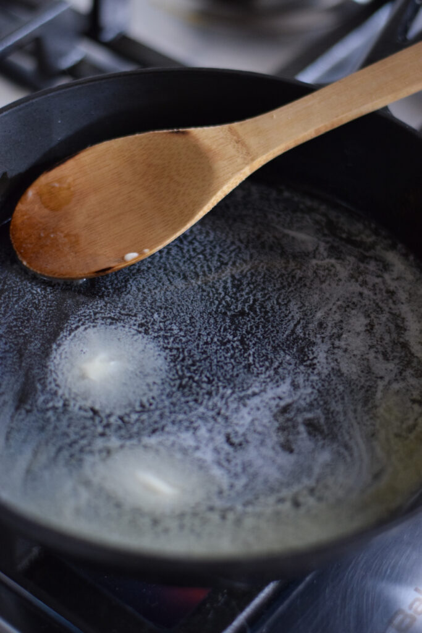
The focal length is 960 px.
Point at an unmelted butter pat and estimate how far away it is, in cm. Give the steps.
Location: (156, 484)
Endpoints: (135, 473), (177, 494)
Span in the image = sqrt((177 - 135)^2 + (494 - 473)^2) = 47 px
Physical span ≈ 1.8 cm
Distance = focal length * physical span / span in the image = 960 * 1.8 / 47 = 36.8 cm
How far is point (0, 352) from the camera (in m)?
0.417
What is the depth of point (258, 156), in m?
0.442
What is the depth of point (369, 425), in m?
0.400
